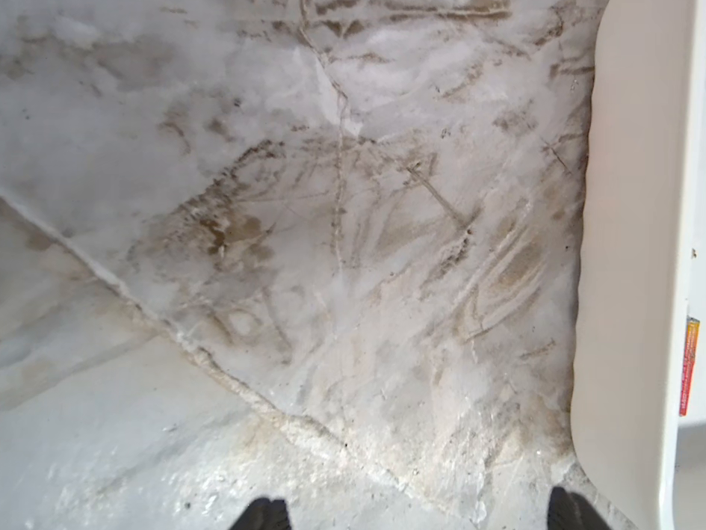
> What's the depth to the spot at pixel (577, 328)?
A. 180.8 cm B. 42.5 cm C. 20.6 cm D. 87.6 cm
C. 20.6 cm
> What is the distance between the spot at pixel (361, 300) and the bare marble tabletop located at (101, 158), measured point to point?
A. 15.1 cm B. 24.0 cm C. 38.0 cm D. 9.5 cm
D. 9.5 cm
> From where the camera stands, is the spot at pixel (417, 357) or the bare marble tabletop located at (101, 158) closer?
A. the spot at pixel (417, 357) B. the bare marble tabletop located at (101, 158)
B. the bare marble tabletop located at (101, 158)
> How far does the spot at pixel (40, 490) lie from the point of view of this shot?
A. 8.8 cm B. 34.4 cm C. 17.4 cm D. 68.0 cm
C. 17.4 cm
